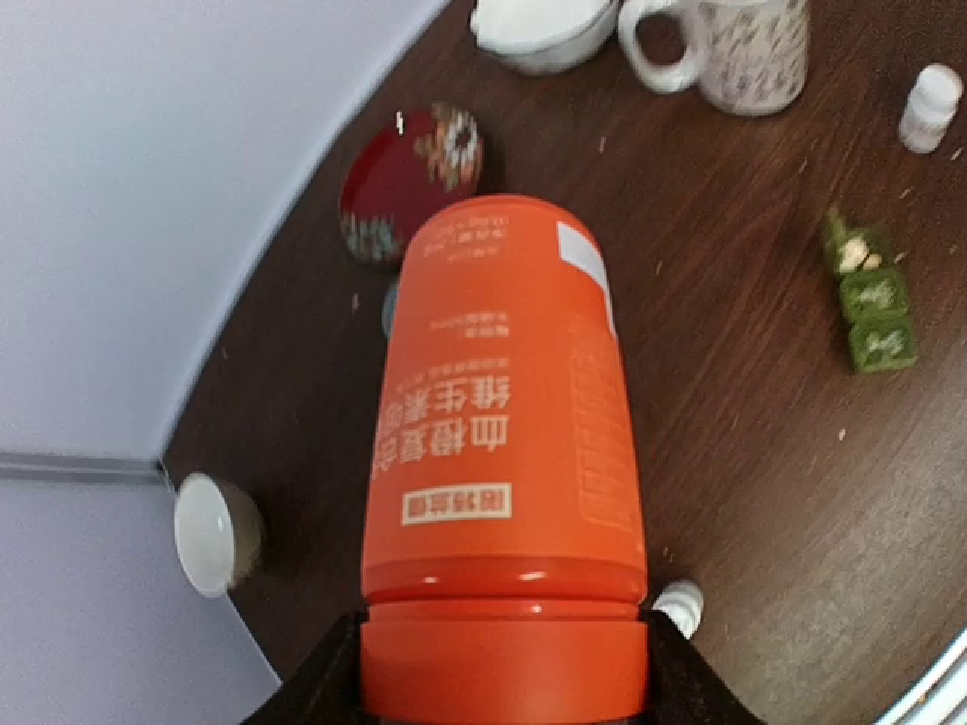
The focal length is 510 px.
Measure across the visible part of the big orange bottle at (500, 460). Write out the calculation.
Physical span: about 4.5 cm
Edges: (373, 460), (633, 460)
Span in the image = 633 - 373 = 260 px
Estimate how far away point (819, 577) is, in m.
0.252
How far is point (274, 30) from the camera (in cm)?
39.6
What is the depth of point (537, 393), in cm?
7.9
